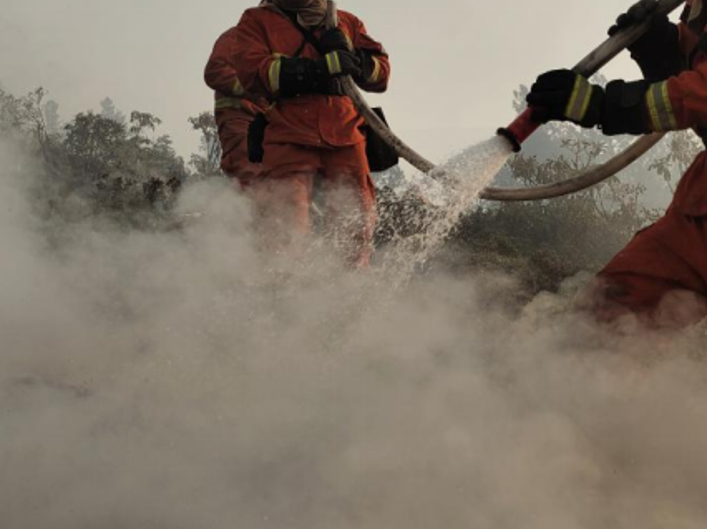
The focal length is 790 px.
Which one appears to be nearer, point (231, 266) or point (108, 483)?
point (108, 483)

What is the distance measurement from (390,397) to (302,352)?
69 centimetres

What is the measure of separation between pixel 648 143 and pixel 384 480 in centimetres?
183

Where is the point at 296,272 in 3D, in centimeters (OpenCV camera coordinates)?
(-30, 4, 433)

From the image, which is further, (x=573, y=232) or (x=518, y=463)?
(x=573, y=232)

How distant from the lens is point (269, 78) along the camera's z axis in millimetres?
4404

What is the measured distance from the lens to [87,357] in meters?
3.84

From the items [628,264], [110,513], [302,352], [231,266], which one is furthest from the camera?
[231,266]

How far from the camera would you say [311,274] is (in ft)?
14.3

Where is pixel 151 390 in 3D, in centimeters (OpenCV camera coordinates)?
(-74, 46, 308)

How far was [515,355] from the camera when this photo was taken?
332 cm

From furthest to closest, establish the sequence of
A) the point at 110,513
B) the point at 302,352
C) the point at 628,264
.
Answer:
the point at 302,352 > the point at 628,264 > the point at 110,513

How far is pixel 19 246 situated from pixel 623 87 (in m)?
3.35

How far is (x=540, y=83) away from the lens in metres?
2.90

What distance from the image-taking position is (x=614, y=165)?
11.1ft

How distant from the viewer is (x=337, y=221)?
15.2ft

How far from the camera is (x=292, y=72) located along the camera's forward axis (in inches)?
172

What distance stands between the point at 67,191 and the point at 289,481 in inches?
359

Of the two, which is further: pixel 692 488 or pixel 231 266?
pixel 231 266

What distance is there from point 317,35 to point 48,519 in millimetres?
3167

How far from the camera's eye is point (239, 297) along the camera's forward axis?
163 inches

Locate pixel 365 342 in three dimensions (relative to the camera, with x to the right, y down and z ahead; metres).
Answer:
(0.06, 0.35, 3.58)

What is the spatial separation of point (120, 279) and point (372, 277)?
52.0 inches
